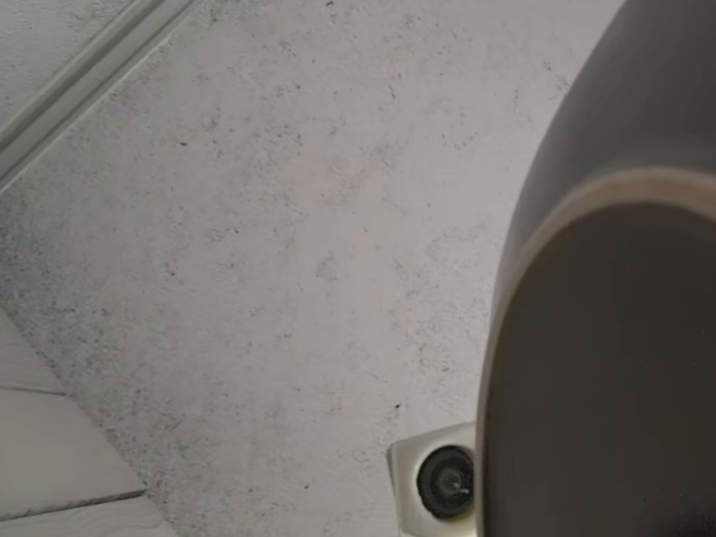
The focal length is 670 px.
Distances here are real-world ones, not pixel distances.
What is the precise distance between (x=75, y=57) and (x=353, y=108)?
0.888ft

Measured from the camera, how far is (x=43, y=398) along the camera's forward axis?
73.6 centimetres

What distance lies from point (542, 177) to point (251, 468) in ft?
2.08

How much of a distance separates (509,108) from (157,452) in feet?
1.60

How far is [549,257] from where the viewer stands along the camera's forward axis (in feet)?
0.35

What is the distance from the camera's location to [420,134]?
2.178 ft

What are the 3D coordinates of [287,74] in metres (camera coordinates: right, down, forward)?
(-0.065, -0.180, 0.688)

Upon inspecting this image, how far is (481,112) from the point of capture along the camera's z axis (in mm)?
652

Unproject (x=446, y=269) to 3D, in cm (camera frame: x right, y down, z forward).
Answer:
(9.3, 0.3, 66.0)

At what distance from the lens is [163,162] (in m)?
0.71

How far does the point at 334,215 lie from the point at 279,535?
31.1 centimetres

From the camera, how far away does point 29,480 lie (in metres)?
0.74

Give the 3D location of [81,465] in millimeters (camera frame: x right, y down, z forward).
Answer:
(-278, 192, 730)

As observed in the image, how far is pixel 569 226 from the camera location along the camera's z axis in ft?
0.33

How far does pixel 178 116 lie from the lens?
70.9cm

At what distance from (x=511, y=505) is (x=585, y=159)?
76 millimetres

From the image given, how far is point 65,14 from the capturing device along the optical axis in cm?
64.4

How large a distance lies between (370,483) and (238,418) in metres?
0.15
